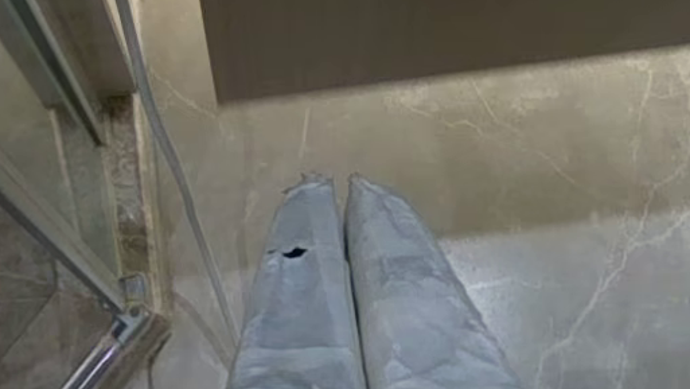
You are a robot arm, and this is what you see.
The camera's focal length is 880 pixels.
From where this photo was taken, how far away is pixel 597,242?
approx. 71.1cm
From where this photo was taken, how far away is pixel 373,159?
approx. 71.8cm
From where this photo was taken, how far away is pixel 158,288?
approx. 64.3cm
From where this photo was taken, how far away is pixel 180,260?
approx. 68.0cm
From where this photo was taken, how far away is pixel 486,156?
approx. 72.7cm
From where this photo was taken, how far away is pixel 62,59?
approx. 53.5cm
